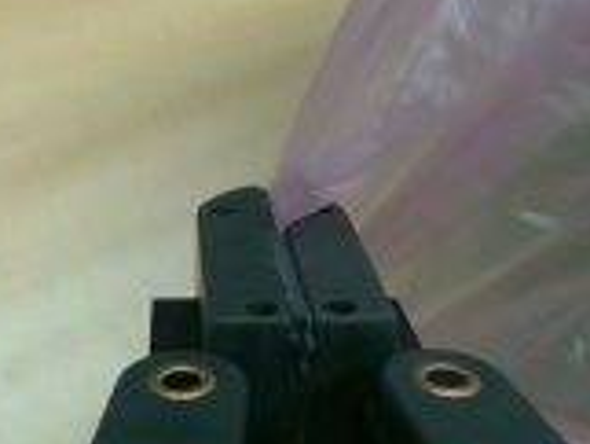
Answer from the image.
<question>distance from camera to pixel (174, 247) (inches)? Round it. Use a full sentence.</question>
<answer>The estimated depth of pixel (174, 247) from the camera is 10 inches.</answer>
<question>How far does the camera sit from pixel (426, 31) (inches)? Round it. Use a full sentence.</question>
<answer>Looking through the camera, pixel (426, 31) is about 6 inches away.</answer>
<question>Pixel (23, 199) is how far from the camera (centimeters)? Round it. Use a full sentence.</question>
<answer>Seen from the camera, pixel (23, 199) lies at a depth of 24 centimeters.</answer>
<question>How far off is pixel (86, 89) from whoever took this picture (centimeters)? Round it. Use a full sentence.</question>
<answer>The distance from the camera to pixel (86, 89) is 28 centimeters.</answer>
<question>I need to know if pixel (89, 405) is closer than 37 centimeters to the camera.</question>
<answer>yes</answer>
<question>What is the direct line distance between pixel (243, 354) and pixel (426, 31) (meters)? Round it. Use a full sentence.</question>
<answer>Pixel (243, 354) and pixel (426, 31) sit about 0.09 meters from each other.</answer>
